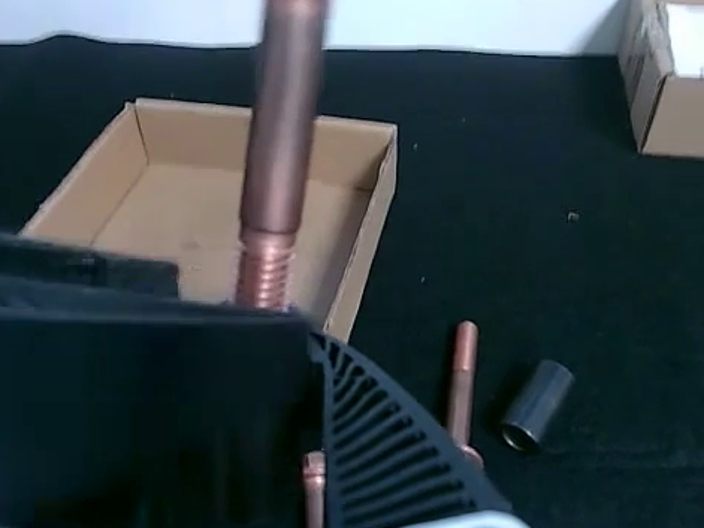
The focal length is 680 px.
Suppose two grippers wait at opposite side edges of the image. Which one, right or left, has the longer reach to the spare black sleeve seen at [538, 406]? left
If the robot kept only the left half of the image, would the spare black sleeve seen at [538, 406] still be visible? no
